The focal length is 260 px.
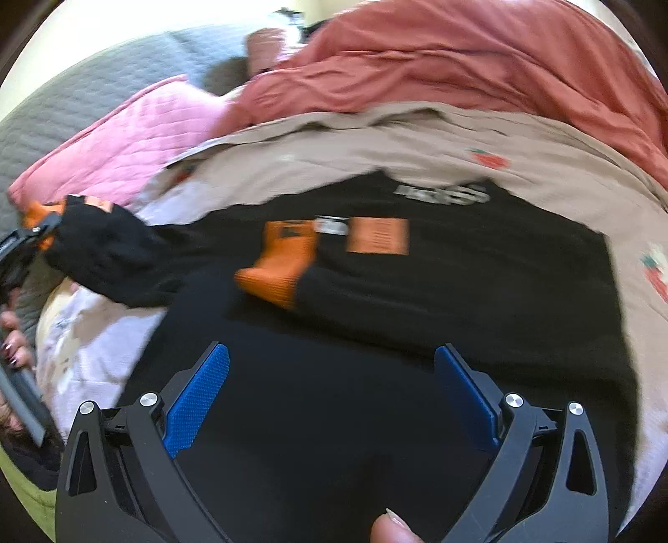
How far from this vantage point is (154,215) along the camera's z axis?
1.306 ft

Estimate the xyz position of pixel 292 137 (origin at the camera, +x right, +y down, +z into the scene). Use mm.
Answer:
(-74, -263, 437)

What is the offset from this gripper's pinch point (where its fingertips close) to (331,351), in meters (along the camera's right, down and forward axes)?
(-0.001, 0.013, 0.031)

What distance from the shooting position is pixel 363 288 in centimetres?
18.6

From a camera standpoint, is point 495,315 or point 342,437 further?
point 495,315

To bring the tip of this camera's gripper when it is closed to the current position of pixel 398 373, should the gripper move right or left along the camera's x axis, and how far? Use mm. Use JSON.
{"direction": "right", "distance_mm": 39}

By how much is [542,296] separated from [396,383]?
0.131 m

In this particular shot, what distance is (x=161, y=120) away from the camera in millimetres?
500

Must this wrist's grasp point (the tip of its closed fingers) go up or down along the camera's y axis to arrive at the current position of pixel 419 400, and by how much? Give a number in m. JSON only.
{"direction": "down", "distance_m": 0.035}

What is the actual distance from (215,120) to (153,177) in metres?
0.270

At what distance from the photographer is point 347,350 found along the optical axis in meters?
0.159

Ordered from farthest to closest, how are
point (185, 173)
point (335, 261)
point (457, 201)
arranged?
point (185, 173) → point (457, 201) → point (335, 261)

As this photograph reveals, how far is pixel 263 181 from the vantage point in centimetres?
35.2

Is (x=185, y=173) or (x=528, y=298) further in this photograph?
(x=185, y=173)

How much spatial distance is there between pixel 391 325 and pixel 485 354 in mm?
65

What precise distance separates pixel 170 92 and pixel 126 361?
783mm

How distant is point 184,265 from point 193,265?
18 mm

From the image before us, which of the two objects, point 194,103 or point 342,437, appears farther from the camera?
point 194,103

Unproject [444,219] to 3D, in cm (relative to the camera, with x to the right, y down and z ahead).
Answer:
(10.5, -5.2, 21.9)

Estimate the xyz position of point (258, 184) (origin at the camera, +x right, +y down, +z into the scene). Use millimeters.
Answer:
(-108, -133, 352)

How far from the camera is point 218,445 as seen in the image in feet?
0.408

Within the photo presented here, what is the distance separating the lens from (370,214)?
9.56 inches

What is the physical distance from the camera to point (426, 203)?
0.783ft

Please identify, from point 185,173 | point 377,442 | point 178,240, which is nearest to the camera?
point 377,442

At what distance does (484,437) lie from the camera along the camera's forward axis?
0.195 ft

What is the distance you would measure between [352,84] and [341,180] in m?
0.297

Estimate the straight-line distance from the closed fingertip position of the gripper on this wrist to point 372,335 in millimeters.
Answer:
38
